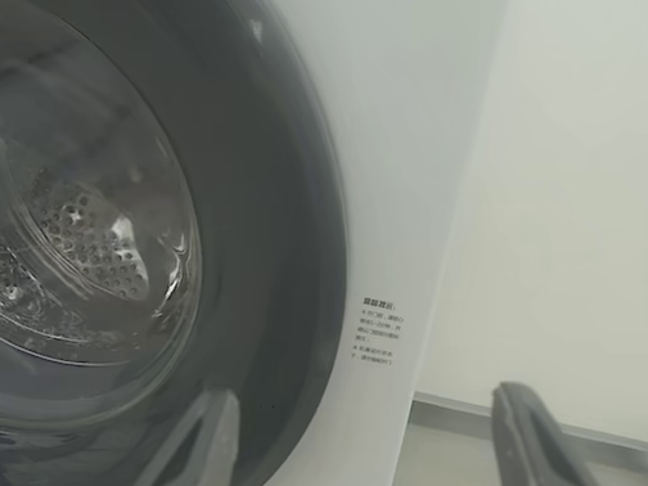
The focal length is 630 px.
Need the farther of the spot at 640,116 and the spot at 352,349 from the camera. The farther one is the spot at 640,116.
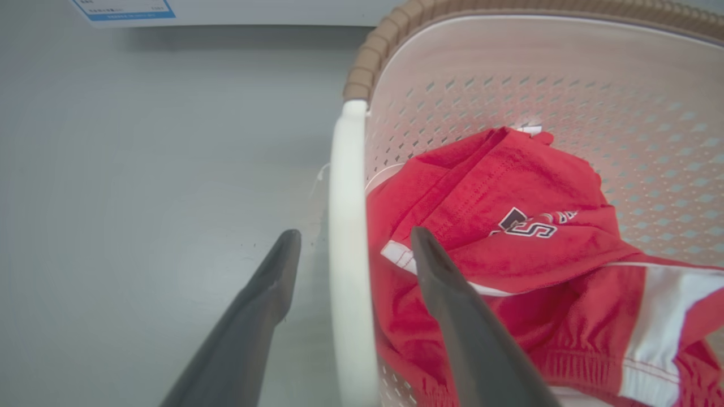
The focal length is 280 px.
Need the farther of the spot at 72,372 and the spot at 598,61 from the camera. The farther one is the spot at 72,372.
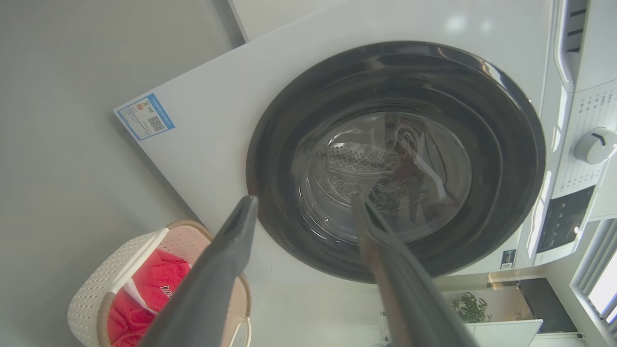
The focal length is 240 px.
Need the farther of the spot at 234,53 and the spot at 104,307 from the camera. The farther one is the spot at 234,53.
